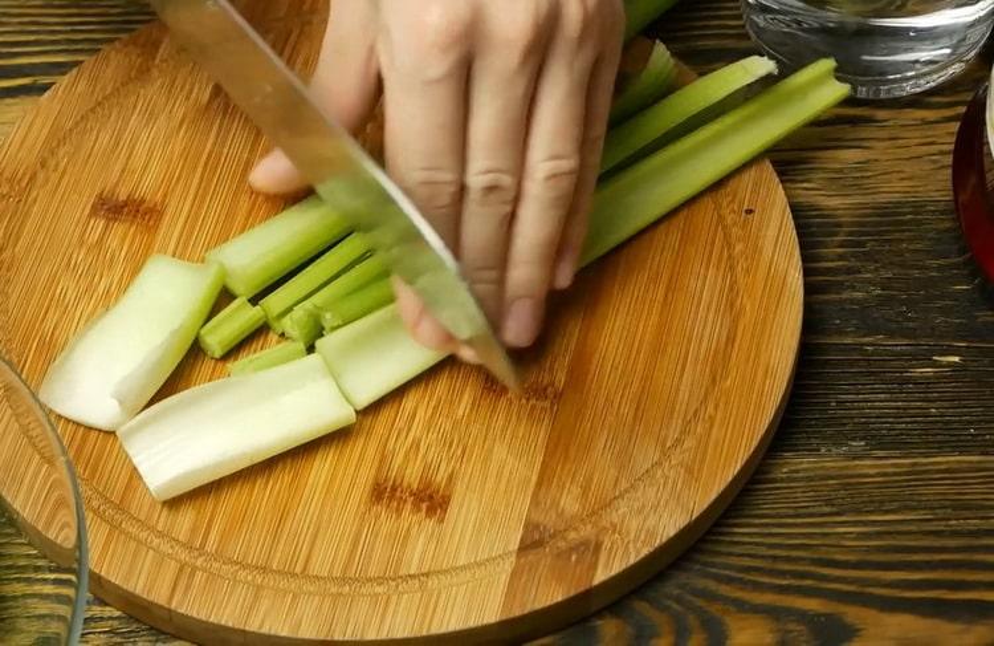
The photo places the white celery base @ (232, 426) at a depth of 63.0 cm.
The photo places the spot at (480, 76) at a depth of 60.0 cm.
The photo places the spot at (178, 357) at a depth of 64.8 cm.
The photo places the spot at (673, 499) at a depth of 62.2 cm.
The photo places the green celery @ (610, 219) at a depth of 67.4 cm.
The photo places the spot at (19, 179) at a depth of 68.7 cm.
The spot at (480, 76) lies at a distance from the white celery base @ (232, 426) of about 12.6 cm.
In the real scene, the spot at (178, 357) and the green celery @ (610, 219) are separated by 14.1 cm, point to point.
